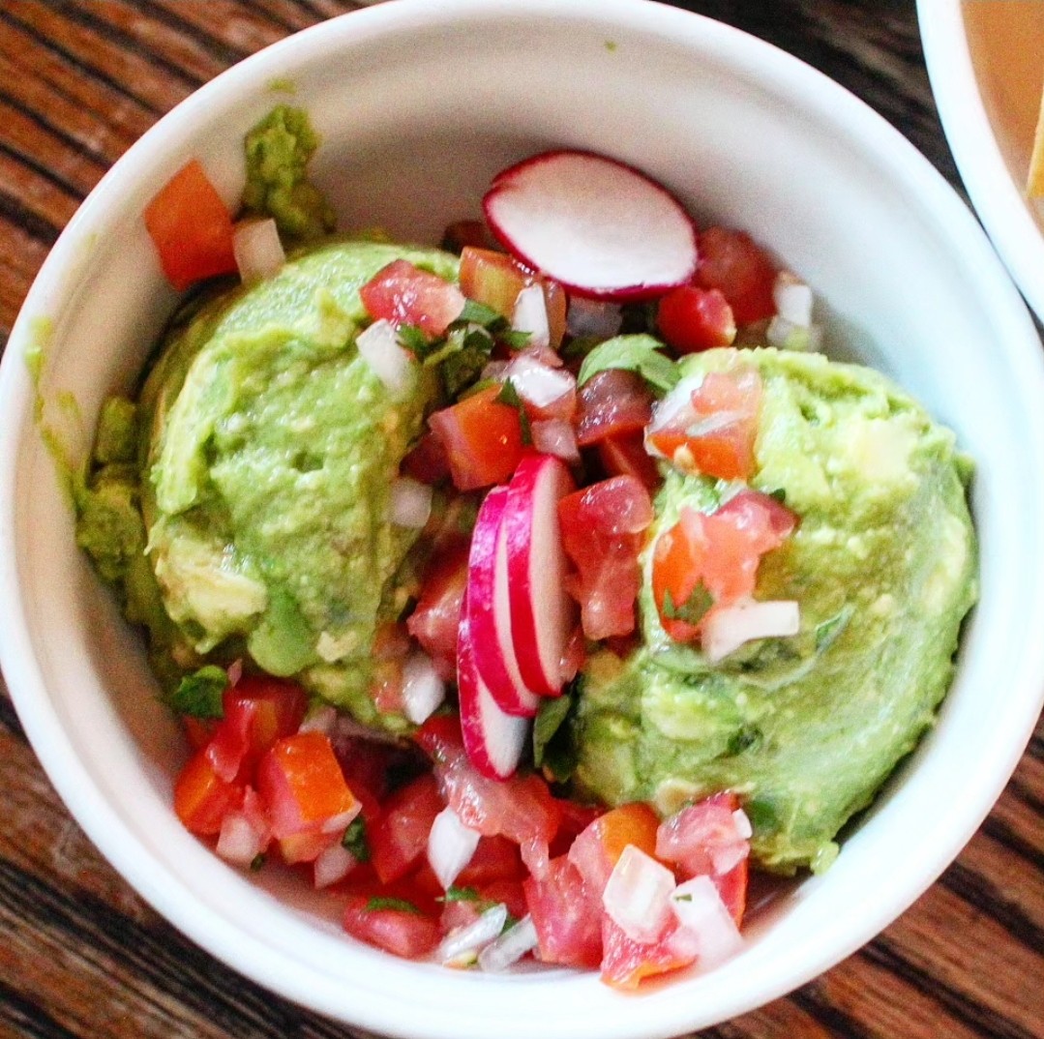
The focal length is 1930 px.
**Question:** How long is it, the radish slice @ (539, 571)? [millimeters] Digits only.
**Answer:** 28

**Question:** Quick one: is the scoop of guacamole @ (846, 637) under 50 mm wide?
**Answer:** Yes

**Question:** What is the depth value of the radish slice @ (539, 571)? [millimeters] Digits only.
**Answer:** 229

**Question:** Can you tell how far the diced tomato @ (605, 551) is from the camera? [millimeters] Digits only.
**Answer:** 234

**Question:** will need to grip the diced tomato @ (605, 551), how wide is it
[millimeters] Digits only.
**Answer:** 9

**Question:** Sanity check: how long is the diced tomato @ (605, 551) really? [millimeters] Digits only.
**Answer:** 19

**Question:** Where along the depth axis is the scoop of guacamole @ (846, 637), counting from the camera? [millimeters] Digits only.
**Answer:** 226

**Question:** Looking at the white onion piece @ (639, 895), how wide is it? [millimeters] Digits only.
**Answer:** 9

